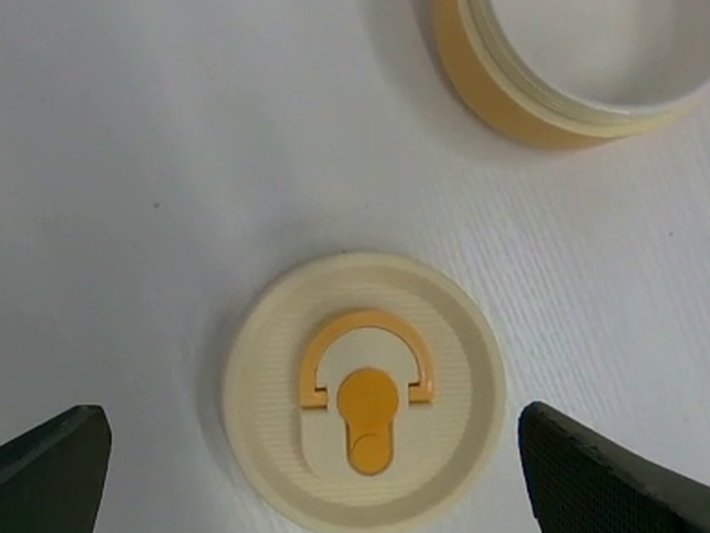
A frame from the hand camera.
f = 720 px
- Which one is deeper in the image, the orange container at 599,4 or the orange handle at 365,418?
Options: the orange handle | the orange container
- the orange container
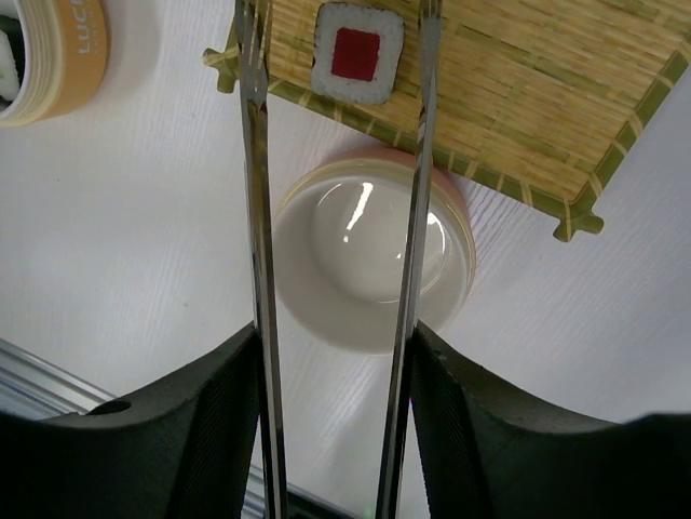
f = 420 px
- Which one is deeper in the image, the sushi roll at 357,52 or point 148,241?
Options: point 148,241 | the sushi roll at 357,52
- point 148,241
